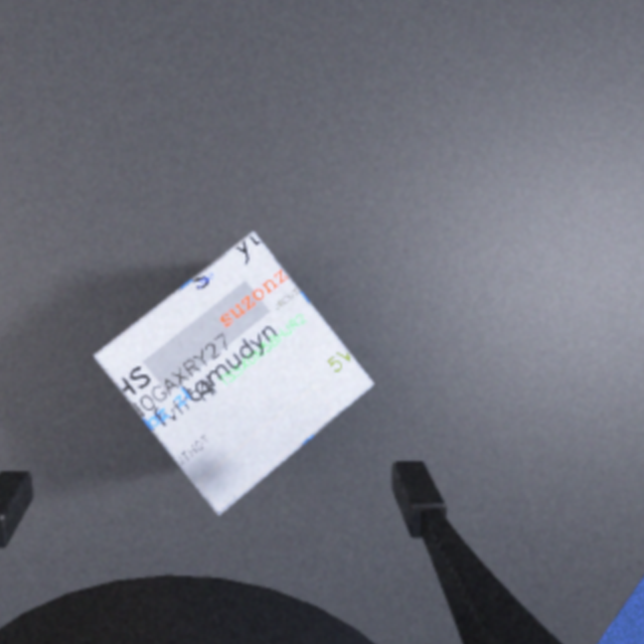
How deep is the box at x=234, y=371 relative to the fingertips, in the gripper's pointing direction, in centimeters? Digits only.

5.2

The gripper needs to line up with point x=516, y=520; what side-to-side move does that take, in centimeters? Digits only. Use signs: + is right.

12.6

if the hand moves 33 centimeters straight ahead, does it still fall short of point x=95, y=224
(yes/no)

No

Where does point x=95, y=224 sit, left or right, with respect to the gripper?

left

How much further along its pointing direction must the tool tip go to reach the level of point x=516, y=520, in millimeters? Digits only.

120

